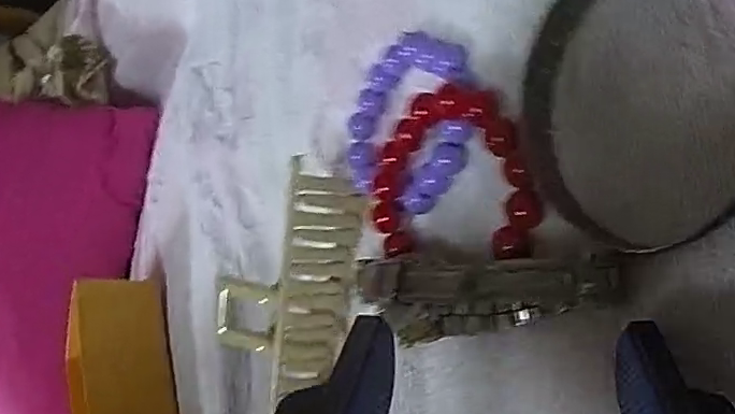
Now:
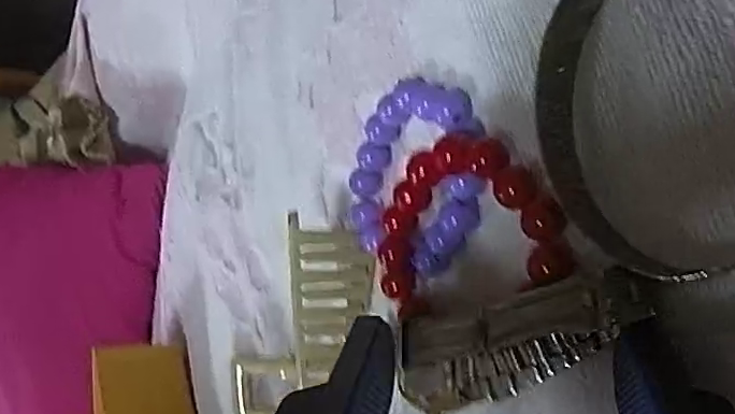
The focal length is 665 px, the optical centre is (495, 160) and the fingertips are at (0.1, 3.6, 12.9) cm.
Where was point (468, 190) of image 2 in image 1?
[460, 135]
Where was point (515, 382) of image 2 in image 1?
[490, 324]
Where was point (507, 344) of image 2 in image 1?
[491, 299]
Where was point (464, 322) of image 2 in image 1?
[450, 272]
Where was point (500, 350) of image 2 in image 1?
[482, 301]
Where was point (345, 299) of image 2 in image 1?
[335, 242]
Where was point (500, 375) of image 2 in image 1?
[475, 317]
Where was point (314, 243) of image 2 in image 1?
[310, 188]
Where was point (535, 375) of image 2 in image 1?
[509, 320]
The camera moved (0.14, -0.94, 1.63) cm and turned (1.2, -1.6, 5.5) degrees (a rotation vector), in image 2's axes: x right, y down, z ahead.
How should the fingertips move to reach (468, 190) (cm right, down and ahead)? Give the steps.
In image 1: (460, 135)
Lens distortion: small
Without the rotation = (460, 135) rotated by (-1.2, 1.6, -5.5) degrees = (477, 152)
Disparity in y = 152 - 190 = -38 px
Pixels from centre = 152 - 160 = -8 px
Depth = (focal length × move down - pixels from centre × move ahead) / disparity = (665 × (-0.94) - (-8) × 1.63) / (-38) = (-625.1 - (-13.04)) / (-38) = -612.06 / (-38) = 16.1 cm
Right of the camera = (x - centre x) × depth / focal length = (468 - 495) × 16.1 / 665 = -0.7 cm
Down from the camera = (y - centre y) × depth / focal length = (190 - 160) × 16.1 / 665 = 0.7 cm
Offset = (right, down, depth) - fingertips = (-0.7, 0.7, 16.1) - (0.1, 3.6, 12.9) = (-0.8, -2.9, 3.2) cm
Between the fingers? no
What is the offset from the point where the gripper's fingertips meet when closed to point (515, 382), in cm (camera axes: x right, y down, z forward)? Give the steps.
In image 1: (490, 324)
Lens distortion: too large to triangulate
Depth by eye ≈ 13.0 cm
Right of the camera ≈ 0.4 cm
Down from the camera ≈ 4.5 cm
Offset = (right, down, depth) - fingertips = (0.4, 4.5, 13.0) - (0.1, 3.6, 12.9) = (0.3, 0.9, 0.1) cm
Between the fingers? yes
